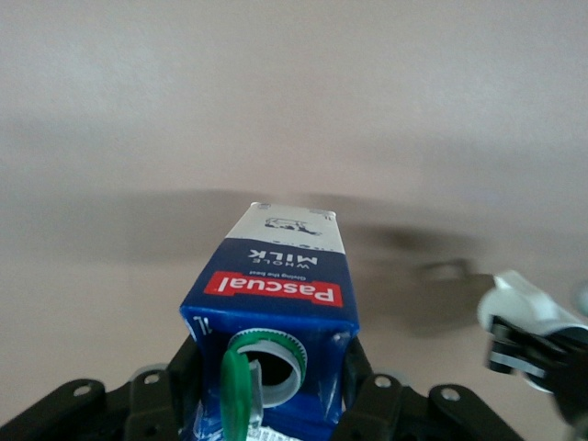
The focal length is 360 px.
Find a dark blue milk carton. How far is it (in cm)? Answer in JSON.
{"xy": [268, 311], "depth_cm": 13.6}
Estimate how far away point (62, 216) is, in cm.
42.6
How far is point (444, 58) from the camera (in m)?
0.385
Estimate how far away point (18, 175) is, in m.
0.410
